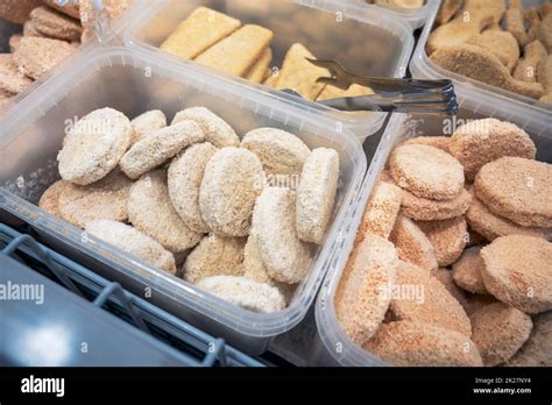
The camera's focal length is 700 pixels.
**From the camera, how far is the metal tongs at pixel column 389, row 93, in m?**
0.740 metres

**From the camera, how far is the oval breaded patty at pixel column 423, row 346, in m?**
0.599 metres

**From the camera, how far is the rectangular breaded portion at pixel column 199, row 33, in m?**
0.868 metres

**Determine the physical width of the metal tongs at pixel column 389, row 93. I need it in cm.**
3.4 centimetres

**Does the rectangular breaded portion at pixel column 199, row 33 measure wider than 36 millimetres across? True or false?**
True

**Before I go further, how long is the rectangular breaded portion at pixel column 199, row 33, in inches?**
3.9 inches

